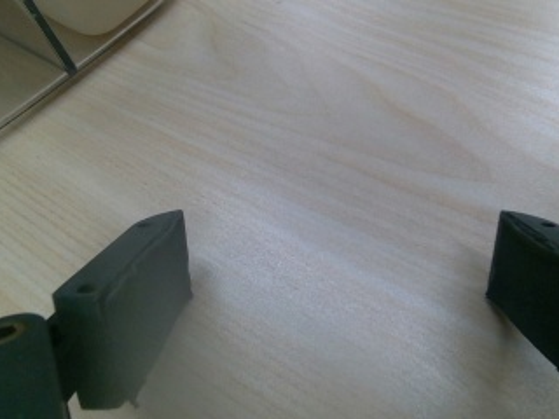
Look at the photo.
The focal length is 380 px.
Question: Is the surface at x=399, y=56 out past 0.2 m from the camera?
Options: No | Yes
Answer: No

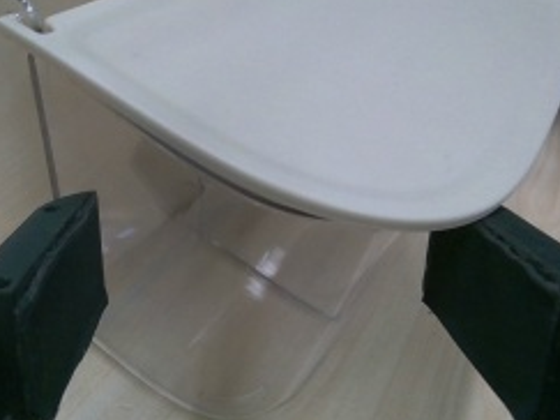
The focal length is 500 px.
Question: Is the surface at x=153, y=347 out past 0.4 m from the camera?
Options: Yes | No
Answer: No

